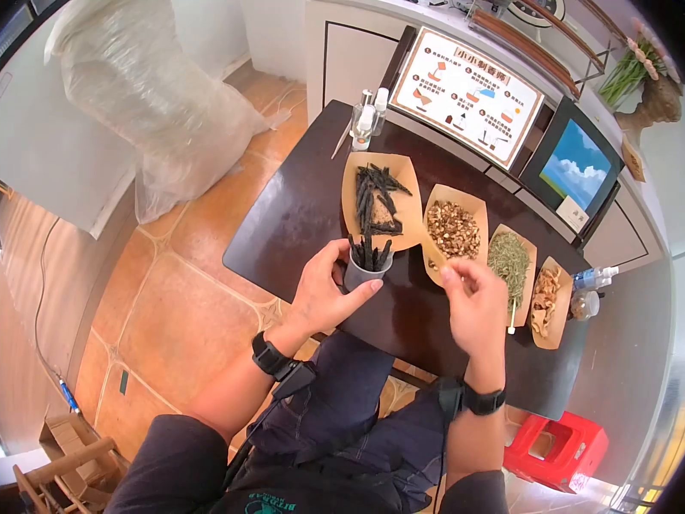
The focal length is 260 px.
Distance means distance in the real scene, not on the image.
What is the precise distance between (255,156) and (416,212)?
0.904 metres

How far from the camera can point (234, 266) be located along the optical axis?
14.99 inches

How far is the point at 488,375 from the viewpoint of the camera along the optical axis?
22.9 centimetres

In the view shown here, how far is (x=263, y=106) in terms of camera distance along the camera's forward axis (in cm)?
113.7

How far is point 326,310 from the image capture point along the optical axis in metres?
0.314

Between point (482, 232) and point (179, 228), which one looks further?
point (179, 228)

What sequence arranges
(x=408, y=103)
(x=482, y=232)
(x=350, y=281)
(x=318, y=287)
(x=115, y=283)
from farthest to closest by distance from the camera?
(x=115, y=283) → (x=408, y=103) → (x=482, y=232) → (x=350, y=281) → (x=318, y=287)

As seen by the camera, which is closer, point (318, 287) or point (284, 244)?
point (318, 287)

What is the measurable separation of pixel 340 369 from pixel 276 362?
0.155 meters

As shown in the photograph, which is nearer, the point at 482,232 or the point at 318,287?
the point at 318,287

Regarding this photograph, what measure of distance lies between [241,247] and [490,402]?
0.406 m

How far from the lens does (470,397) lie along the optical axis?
252 mm

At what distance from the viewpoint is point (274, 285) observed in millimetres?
381

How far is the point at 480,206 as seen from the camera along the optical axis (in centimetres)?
40.6

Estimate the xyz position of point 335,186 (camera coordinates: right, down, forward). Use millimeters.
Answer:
(-11, -116, 423)

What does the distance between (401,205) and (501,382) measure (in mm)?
297

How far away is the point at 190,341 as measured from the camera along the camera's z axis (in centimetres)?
89.8

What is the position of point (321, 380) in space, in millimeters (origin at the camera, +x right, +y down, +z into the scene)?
(-35, 214, 418)

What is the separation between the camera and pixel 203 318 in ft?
3.057

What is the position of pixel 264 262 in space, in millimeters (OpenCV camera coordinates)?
(-118, 9, 386)

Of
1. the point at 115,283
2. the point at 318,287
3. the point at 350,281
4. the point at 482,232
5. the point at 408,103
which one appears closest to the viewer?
the point at 318,287

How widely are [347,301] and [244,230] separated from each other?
20.3 centimetres

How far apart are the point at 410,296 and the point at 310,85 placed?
25.27 inches
